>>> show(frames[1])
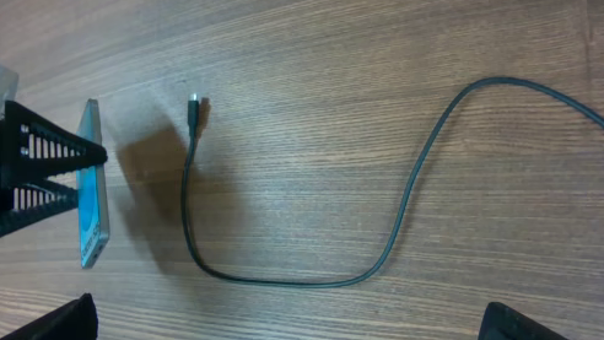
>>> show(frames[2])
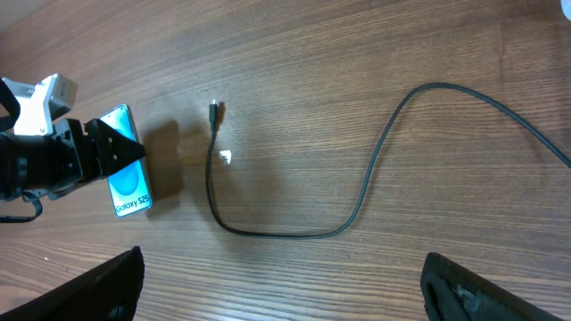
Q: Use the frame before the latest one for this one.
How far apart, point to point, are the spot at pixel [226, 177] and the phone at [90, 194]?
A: about 11.5 centimetres
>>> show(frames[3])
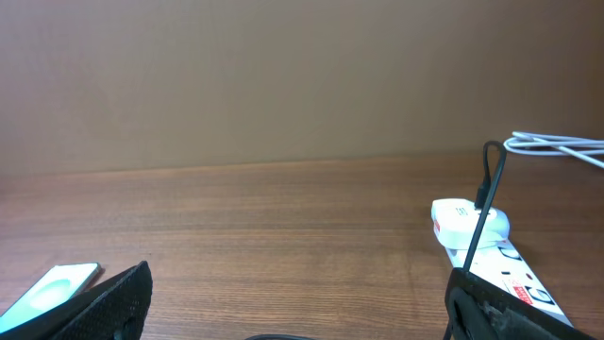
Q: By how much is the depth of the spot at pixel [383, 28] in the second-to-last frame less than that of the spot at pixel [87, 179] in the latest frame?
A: 36.4 centimetres
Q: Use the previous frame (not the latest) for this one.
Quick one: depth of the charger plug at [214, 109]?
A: about 38.3 centimetres
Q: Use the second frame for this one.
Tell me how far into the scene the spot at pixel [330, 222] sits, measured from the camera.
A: about 30.5 centimetres
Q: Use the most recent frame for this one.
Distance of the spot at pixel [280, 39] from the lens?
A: about 54.3 centimetres
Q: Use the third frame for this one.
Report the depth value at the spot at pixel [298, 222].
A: about 44.2 centimetres
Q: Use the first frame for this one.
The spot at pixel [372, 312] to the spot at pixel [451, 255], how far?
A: about 7.1 centimetres
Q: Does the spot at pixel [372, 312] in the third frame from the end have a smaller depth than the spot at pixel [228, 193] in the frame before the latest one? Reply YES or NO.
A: YES
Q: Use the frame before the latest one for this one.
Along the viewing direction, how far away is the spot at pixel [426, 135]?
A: about 27.6 centimetres
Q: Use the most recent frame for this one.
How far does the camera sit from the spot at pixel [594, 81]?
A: about 51.5 centimetres
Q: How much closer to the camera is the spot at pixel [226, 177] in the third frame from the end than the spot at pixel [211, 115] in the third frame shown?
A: 25.8 centimetres
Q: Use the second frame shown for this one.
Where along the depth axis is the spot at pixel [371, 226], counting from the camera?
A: about 28.8 centimetres
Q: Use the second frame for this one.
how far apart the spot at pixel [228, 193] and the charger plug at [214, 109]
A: about 11.4 centimetres
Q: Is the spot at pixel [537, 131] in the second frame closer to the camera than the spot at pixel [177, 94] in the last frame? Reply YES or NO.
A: YES
